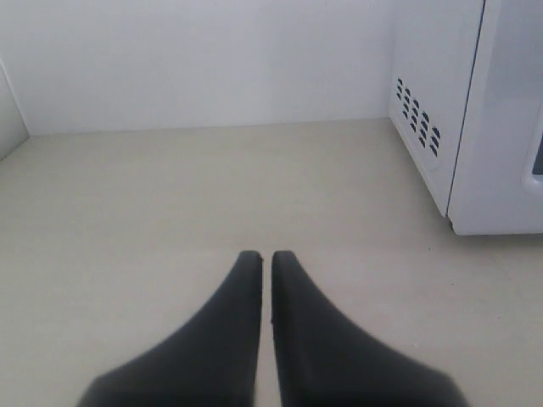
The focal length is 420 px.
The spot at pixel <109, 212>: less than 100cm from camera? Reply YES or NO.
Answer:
YES.
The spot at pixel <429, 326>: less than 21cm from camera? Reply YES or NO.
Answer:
NO.
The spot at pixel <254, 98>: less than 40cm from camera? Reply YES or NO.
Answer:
NO.
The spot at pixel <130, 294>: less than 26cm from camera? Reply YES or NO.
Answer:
NO.
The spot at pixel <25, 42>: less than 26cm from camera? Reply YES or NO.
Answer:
NO.
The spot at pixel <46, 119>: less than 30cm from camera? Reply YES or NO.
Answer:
NO.
